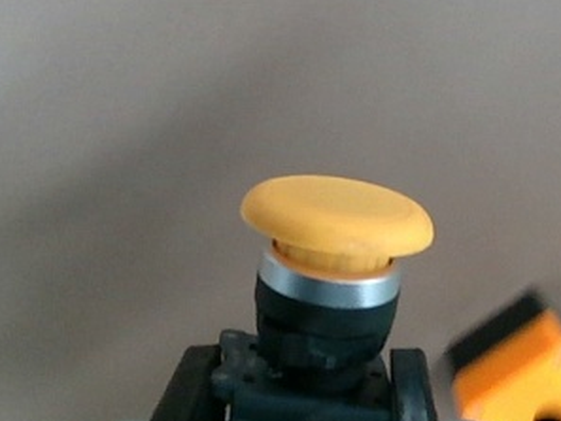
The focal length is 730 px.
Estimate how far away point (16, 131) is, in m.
0.419
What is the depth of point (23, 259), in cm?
44.5
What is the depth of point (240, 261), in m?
0.449
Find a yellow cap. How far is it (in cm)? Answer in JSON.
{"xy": [340, 229], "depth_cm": 13.8}
